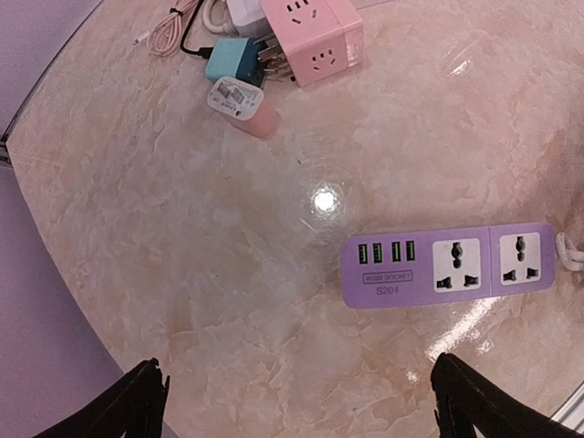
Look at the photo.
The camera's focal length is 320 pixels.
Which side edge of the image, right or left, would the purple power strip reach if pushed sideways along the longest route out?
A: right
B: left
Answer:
B
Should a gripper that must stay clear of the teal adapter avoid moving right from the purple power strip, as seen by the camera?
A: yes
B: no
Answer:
B
